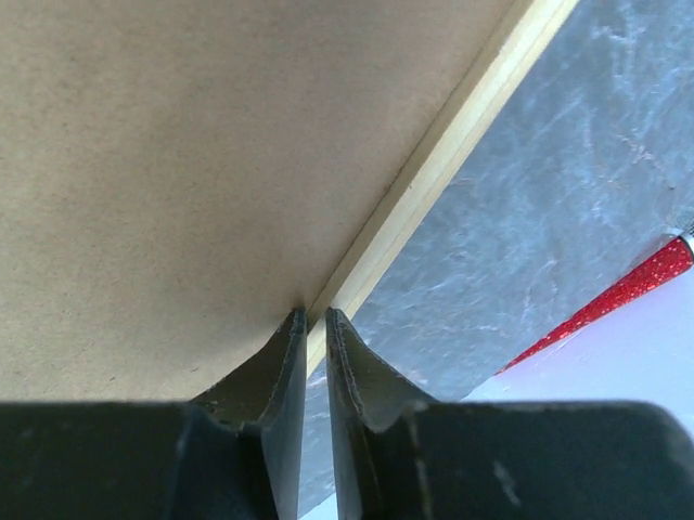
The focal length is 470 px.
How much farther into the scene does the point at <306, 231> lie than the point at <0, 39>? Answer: 6.7 cm
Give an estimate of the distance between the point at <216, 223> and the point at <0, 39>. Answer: 5.9 cm
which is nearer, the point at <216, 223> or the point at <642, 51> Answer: the point at <216, 223>
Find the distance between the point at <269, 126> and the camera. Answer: 11.2 cm
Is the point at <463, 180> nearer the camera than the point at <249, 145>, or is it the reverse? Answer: the point at <249, 145>
